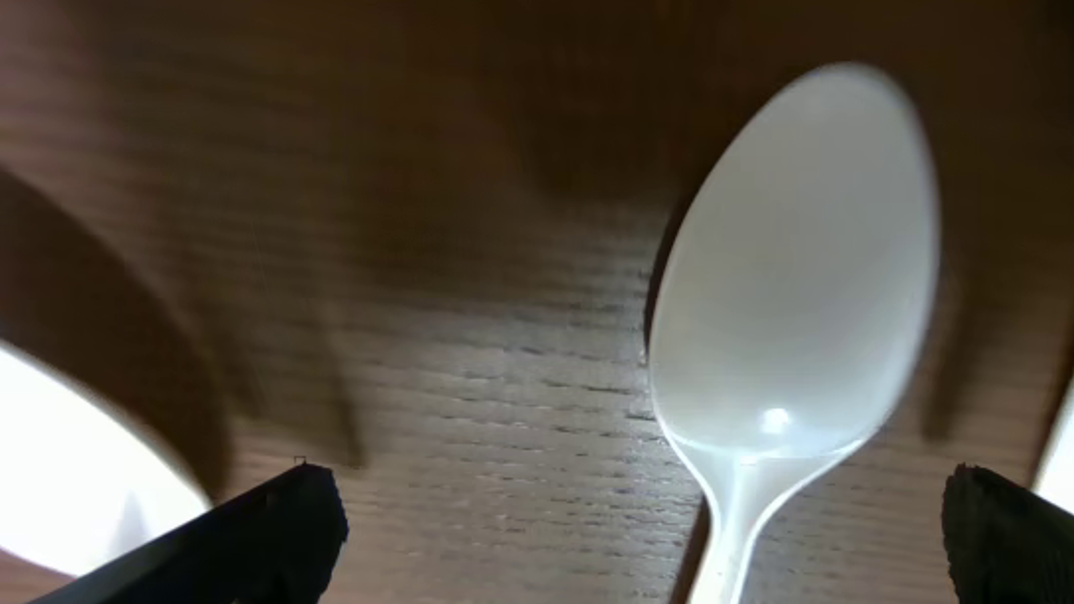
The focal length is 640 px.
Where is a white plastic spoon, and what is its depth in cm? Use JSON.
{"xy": [794, 301], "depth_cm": 8.5}
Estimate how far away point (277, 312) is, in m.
0.088
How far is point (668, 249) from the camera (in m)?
0.085
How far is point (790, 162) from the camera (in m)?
0.079
